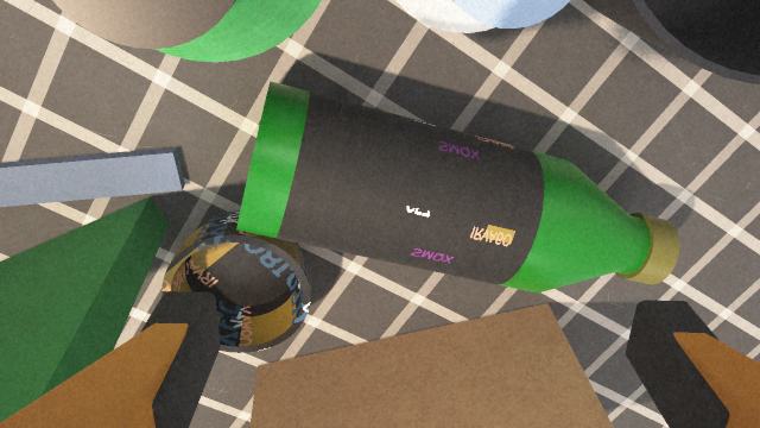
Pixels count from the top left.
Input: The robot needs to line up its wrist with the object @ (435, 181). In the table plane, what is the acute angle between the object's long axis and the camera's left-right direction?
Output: about 17°
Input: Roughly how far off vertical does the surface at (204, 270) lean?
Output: about 90°
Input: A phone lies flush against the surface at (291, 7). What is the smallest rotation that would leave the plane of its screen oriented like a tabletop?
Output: about 62°
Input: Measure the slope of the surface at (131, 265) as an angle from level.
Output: about 90°
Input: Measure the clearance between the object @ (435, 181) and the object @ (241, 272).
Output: about 0.7 cm
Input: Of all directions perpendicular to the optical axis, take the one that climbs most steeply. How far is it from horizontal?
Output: about 30°
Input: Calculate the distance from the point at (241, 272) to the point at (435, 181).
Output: about 11.8 cm
